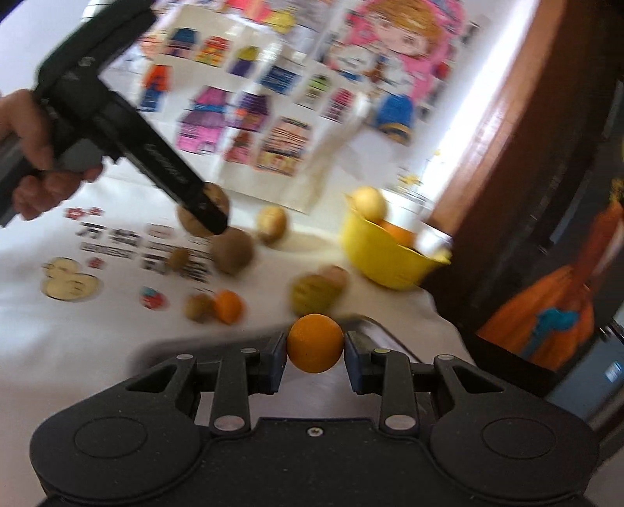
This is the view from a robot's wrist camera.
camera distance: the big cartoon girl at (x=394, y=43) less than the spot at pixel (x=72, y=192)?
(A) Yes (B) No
B

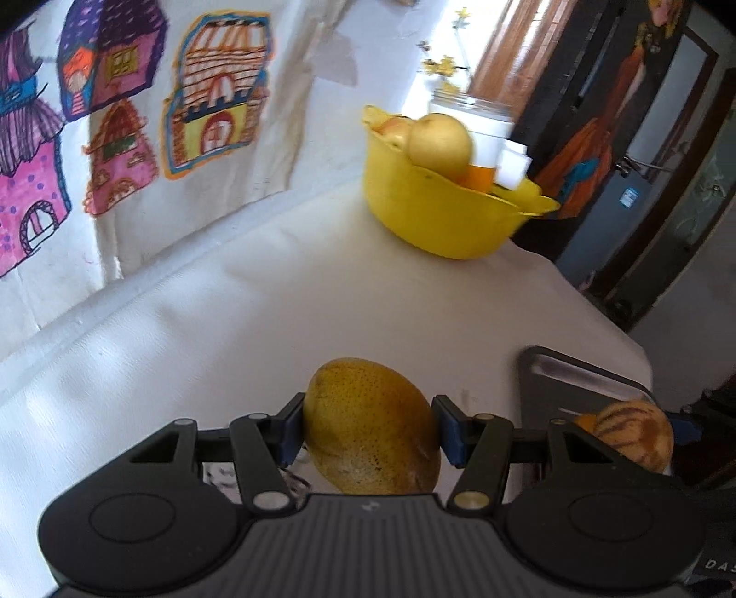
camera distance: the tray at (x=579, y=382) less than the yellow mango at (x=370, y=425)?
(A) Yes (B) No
B

